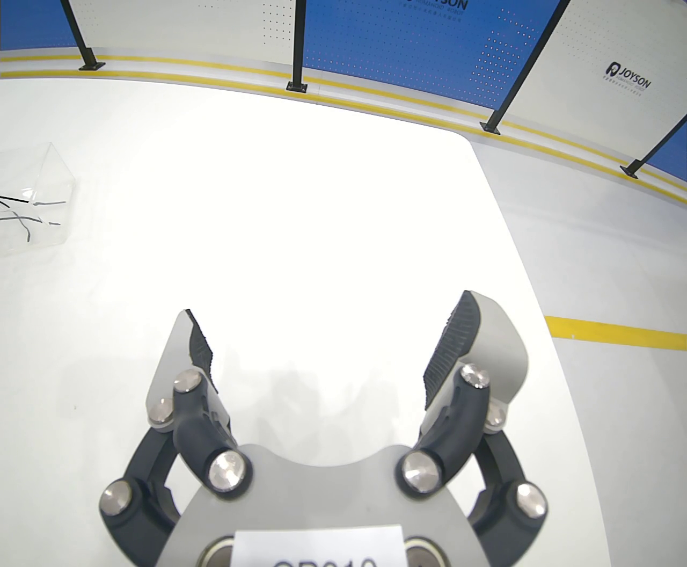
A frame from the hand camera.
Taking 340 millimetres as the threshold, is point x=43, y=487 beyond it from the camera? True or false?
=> False
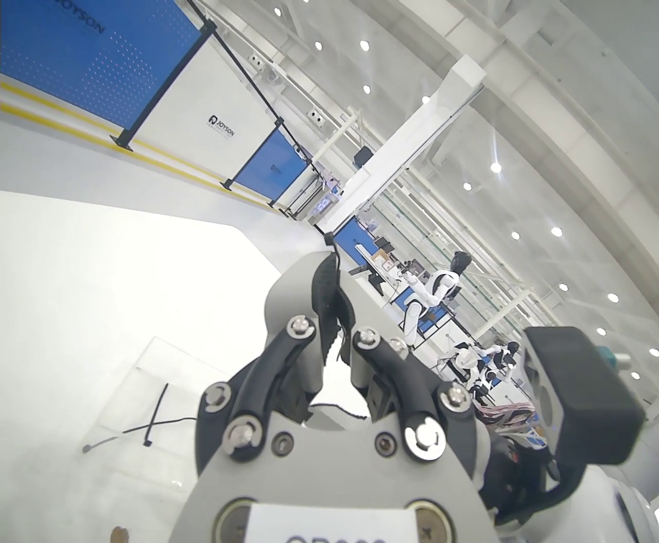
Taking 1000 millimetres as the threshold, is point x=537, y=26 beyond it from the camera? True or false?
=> True
